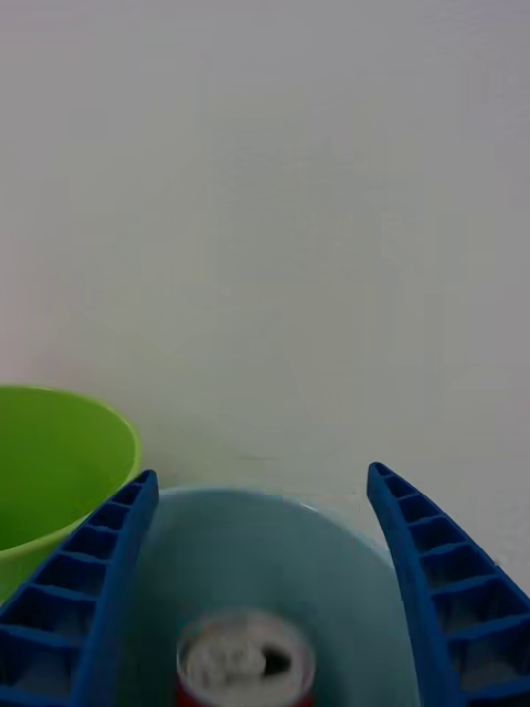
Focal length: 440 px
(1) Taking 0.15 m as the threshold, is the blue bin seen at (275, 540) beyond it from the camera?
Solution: yes
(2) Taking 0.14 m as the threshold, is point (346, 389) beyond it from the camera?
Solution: yes
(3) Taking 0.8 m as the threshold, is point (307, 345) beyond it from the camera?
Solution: no
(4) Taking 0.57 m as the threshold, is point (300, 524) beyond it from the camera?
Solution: no
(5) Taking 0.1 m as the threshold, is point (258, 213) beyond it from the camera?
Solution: yes
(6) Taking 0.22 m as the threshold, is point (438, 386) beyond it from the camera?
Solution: yes
